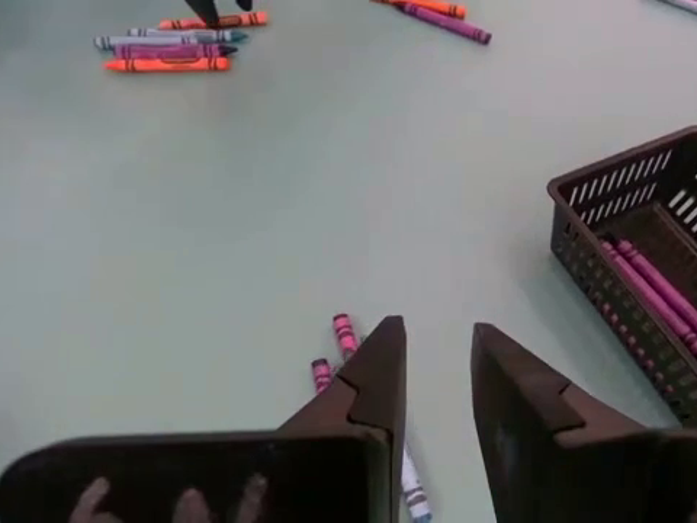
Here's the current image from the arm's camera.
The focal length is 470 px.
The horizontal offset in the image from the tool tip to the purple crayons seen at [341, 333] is 40 mm to the left.
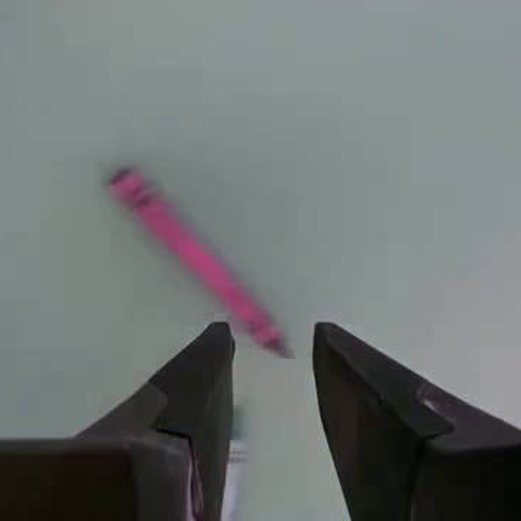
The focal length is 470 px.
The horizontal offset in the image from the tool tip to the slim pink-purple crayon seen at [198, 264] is 21 mm to the left.
